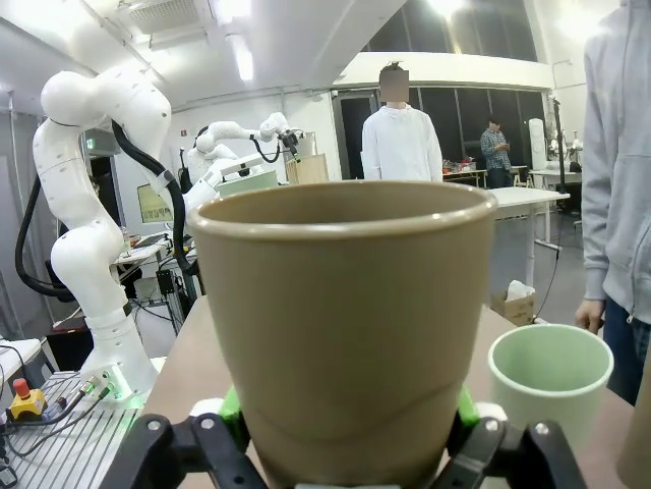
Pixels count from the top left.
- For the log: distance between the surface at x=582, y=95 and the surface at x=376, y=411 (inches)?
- 204 inches
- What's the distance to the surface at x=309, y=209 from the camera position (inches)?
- 5 inches
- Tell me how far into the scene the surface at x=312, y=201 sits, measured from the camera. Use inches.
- 5 inches
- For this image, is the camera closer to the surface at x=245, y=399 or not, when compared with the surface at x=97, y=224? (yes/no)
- yes
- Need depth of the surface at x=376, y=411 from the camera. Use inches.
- 3 inches
